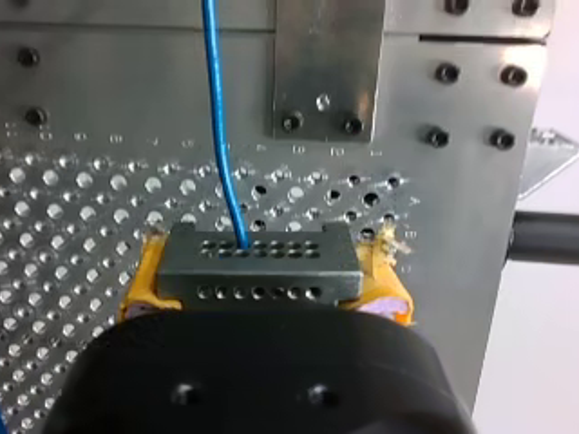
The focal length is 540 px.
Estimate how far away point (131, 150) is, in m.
0.299
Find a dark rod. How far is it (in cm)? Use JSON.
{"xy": [556, 239], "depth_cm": 31.2}
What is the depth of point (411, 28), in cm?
25.6
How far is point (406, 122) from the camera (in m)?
0.272
